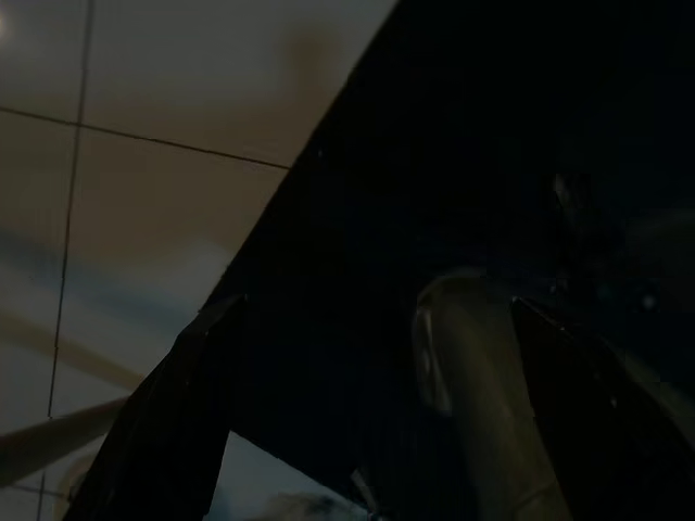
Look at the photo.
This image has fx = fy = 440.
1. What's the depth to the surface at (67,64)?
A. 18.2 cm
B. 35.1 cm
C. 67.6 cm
C
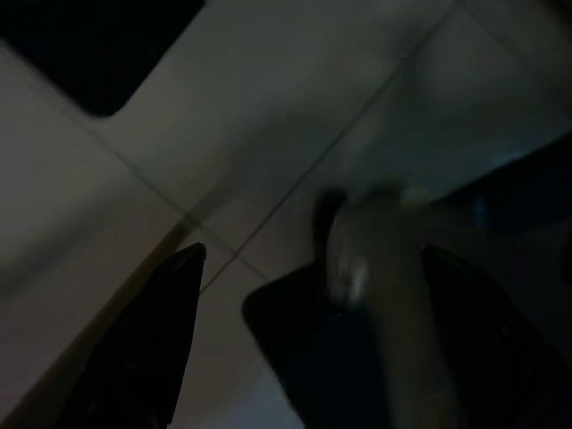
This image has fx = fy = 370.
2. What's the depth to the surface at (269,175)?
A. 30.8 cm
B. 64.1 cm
B
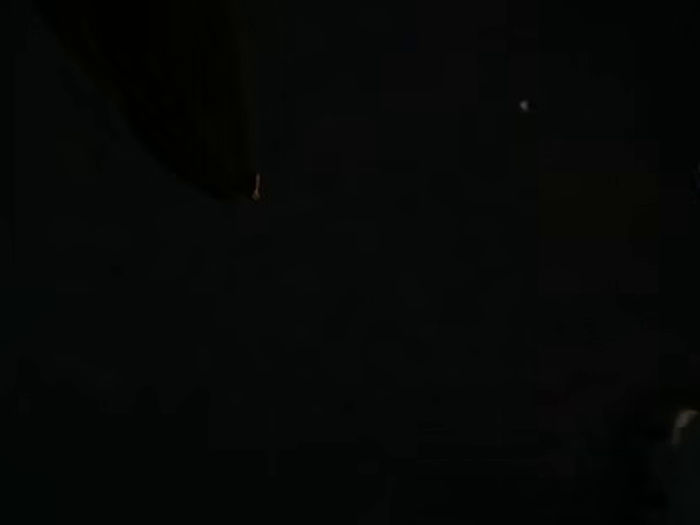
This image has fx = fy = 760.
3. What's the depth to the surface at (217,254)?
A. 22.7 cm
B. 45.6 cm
B
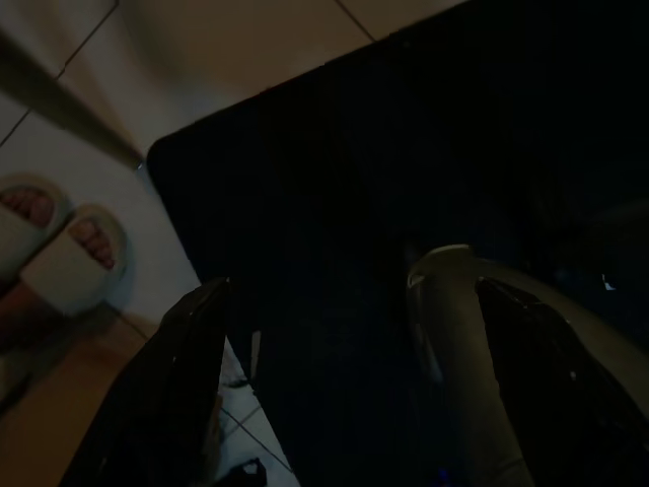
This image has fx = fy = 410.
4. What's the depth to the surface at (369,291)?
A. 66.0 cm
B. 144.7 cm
A
